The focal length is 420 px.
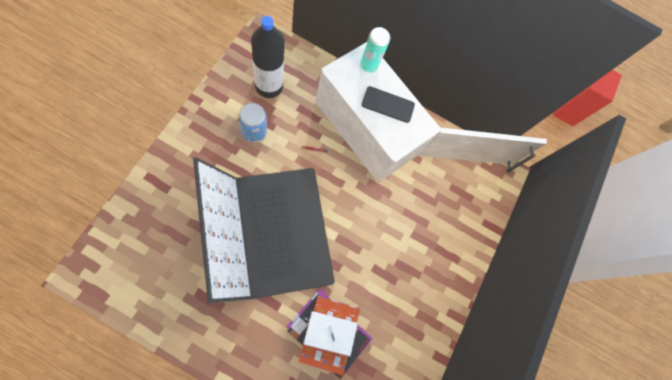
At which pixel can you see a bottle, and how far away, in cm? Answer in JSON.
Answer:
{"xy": [268, 58], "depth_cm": 111.9}

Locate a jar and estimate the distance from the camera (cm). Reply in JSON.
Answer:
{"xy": [253, 122], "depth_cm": 116.6}

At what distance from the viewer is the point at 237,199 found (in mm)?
1195

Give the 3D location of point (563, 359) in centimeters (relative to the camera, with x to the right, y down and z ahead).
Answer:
(112.7, 84.3, 210.2)

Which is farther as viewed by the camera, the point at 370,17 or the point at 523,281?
the point at 370,17

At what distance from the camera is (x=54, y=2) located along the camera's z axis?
226.2 cm

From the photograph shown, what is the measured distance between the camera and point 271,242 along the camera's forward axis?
1187mm

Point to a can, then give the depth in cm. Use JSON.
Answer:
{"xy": [375, 49], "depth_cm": 107.9}

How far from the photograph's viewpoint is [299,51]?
138.6 centimetres

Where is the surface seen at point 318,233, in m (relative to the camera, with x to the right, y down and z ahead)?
(-0.051, 0.126, 1.213)

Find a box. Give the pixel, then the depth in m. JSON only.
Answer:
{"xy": [324, 336], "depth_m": 1.068}

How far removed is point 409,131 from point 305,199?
0.354m

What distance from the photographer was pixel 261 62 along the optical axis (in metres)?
1.137

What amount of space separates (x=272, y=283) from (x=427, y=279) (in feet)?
1.467

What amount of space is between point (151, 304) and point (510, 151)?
1101mm

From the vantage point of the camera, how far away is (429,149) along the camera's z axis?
1.281 metres

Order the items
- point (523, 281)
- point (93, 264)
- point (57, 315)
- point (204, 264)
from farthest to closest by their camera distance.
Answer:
point (57, 315) → point (93, 264) → point (523, 281) → point (204, 264)

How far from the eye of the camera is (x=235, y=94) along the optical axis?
1312 millimetres

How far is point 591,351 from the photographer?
7.001ft

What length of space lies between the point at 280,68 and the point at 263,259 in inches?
21.16

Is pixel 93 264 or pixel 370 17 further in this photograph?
pixel 370 17
